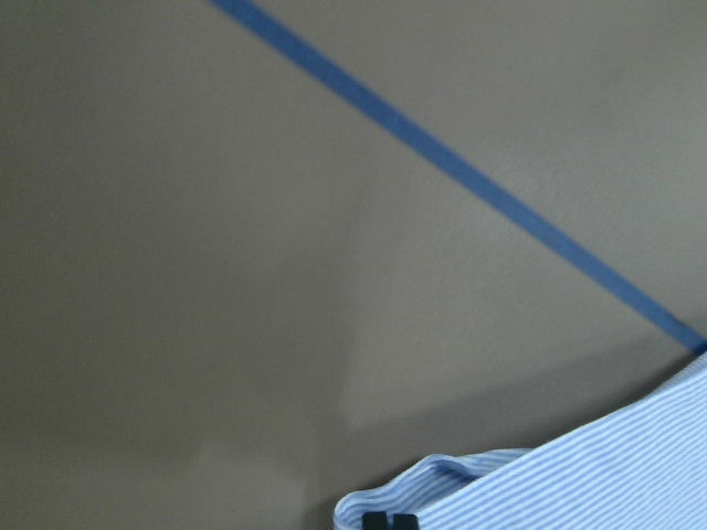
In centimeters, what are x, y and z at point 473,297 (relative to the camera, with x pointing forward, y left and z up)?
(21.4, -5.0, -1.2)

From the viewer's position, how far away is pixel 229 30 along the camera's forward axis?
187mm

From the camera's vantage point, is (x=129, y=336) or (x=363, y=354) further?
(x=363, y=354)

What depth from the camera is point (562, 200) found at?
0.230 m

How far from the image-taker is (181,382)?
0.576ft

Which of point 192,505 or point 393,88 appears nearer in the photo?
point 192,505

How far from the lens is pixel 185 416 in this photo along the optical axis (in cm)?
17.5

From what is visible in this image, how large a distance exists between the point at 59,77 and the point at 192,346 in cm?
10.0

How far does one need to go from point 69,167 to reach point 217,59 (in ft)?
0.209

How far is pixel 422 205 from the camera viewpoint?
0.208 meters

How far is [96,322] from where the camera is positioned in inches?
6.64

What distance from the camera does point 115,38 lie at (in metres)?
0.176

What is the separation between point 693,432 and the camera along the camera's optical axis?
0.785 ft

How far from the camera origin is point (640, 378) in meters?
0.243

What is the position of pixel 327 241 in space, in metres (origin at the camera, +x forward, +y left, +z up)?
(0.195, 0.010, 0.010)

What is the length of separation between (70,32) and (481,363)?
194mm

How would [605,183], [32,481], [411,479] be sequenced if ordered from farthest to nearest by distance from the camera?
1. [605,183]
2. [411,479]
3. [32,481]

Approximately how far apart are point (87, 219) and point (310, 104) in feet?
0.292

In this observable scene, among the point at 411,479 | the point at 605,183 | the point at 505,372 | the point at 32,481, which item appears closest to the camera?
the point at 32,481

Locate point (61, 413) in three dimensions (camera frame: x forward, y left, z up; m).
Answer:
(0.164, 0.093, -0.046)

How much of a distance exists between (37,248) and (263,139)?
3.29 inches

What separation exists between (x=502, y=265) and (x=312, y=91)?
0.348 feet
